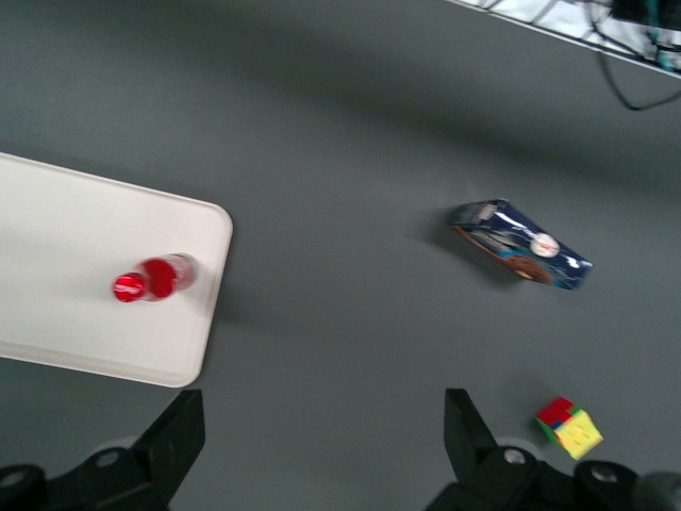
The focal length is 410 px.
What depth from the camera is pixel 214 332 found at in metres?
0.60

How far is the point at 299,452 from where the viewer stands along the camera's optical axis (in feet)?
2.04

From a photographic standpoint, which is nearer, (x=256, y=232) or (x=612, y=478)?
(x=612, y=478)

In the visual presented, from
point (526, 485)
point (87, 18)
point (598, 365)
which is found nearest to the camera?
point (526, 485)

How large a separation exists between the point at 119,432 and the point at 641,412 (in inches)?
33.19

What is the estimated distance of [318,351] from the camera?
24.39 inches

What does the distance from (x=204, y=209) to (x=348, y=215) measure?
208mm

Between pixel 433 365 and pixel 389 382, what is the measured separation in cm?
7.4

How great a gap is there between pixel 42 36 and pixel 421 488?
0.86 metres

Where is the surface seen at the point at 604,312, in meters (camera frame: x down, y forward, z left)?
(0.095, 0.681, -0.434)

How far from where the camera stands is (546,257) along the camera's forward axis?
52.3 centimetres

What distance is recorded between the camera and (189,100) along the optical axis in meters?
0.58

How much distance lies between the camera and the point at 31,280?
559 mm

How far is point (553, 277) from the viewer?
1.811 feet

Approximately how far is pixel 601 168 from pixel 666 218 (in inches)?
5.86

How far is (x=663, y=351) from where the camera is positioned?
69.9 centimetres

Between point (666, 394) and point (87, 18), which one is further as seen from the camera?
point (666, 394)

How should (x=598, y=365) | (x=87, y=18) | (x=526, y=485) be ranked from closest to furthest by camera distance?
(x=526, y=485) → (x=87, y=18) → (x=598, y=365)

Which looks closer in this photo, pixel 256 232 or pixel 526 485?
pixel 526 485

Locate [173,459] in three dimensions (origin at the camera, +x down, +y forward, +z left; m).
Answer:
(0.059, 0.117, 0.049)

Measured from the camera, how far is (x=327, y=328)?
61.9 centimetres

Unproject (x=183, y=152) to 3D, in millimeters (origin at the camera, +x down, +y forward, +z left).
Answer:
(-147, 580, 230)

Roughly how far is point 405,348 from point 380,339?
1.73 inches
